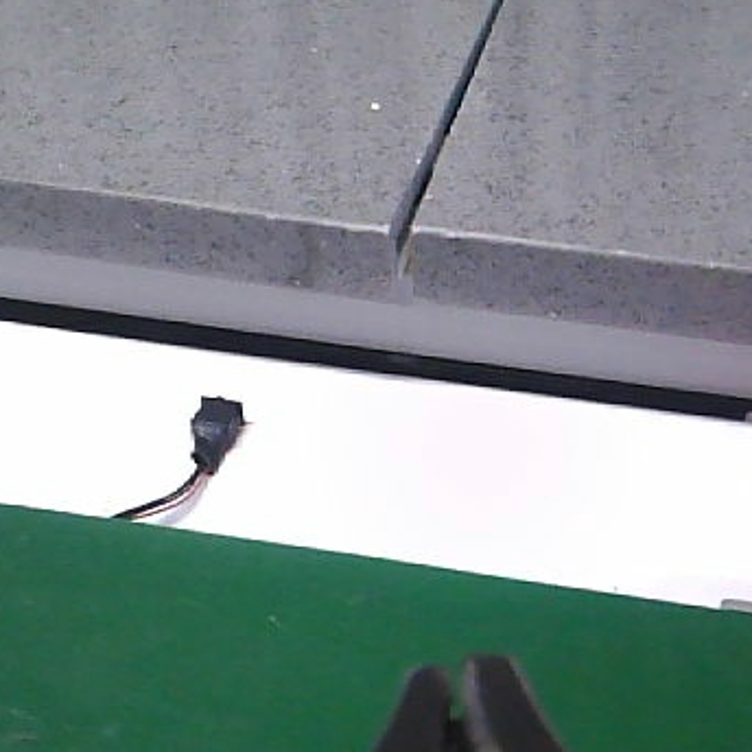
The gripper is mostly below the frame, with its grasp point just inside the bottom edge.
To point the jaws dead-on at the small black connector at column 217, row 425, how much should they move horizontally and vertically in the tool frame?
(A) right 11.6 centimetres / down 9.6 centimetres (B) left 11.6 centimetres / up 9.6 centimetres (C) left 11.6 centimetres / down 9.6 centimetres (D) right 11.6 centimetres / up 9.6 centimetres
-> (C)
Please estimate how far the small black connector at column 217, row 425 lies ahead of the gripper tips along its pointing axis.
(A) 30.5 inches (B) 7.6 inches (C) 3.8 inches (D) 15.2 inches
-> (D)
